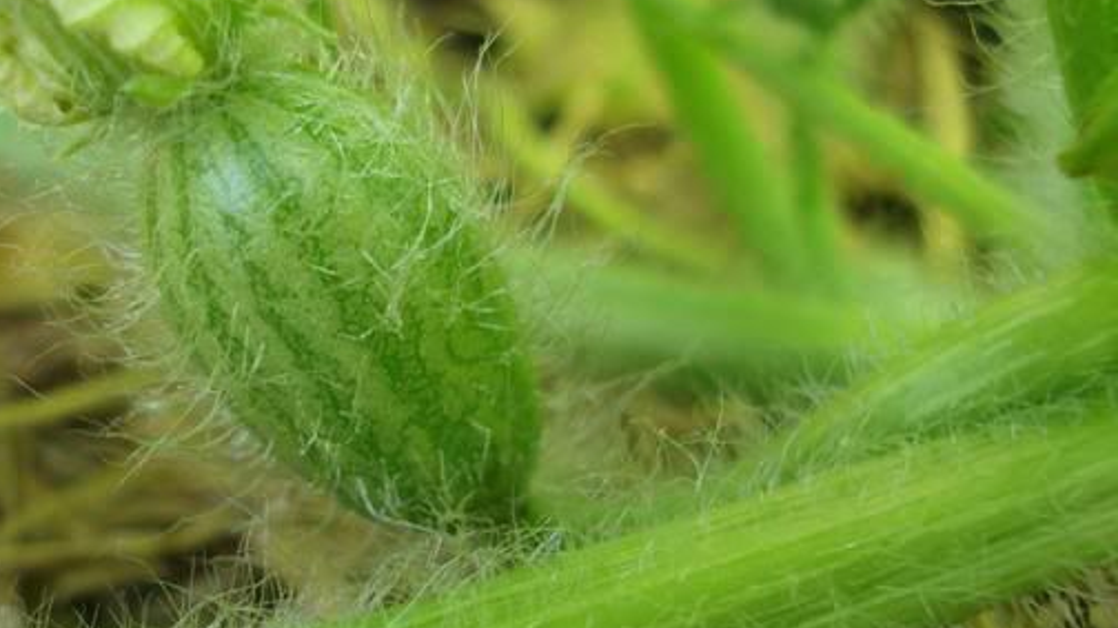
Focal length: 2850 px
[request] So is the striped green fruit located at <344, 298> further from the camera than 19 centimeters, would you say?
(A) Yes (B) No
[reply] (B) No
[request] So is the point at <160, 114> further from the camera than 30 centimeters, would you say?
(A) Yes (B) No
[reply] (B) No
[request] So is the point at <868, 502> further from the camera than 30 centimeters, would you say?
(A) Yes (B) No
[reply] (B) No
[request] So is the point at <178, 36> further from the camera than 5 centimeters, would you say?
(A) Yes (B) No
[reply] (A) Yes
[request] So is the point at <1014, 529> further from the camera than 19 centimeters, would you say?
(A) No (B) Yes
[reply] (A) No
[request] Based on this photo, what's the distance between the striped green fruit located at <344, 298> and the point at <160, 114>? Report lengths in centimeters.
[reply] 1.2 centimeters
